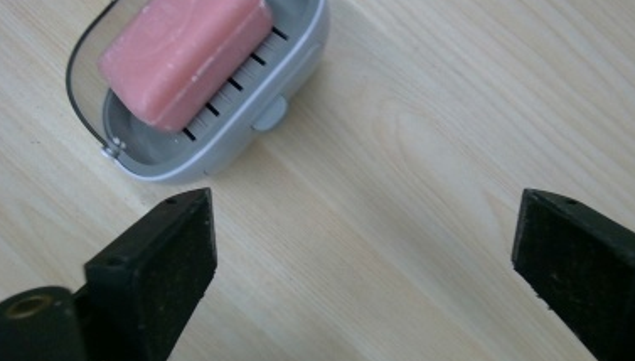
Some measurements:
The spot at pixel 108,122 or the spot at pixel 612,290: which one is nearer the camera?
The spot at pixel 612,290
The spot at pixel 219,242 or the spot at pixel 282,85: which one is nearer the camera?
The spot at pixel 282,85
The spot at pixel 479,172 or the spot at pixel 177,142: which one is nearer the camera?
The spot at pixel 177,142
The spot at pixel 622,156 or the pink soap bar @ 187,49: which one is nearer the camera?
The pink soap bar @ 187,49
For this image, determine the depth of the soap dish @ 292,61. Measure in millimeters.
Roughly 179 millimetres
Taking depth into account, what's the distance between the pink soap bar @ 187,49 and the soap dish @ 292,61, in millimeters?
Roughly 47 millimetres
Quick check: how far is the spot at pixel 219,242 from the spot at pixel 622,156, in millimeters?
Roughly 248 millimetres
